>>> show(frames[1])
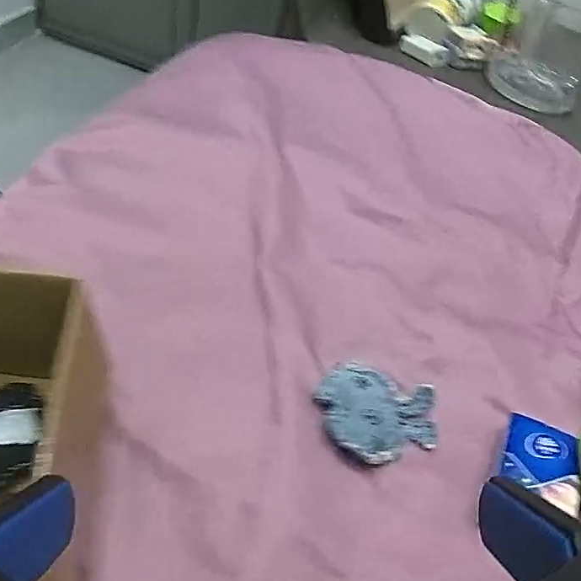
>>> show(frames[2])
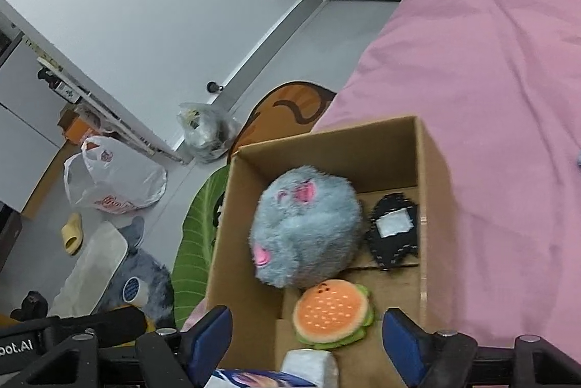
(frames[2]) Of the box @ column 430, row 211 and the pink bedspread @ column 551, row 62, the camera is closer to the box.
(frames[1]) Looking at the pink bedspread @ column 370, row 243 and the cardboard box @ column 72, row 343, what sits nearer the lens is the cardboard box.
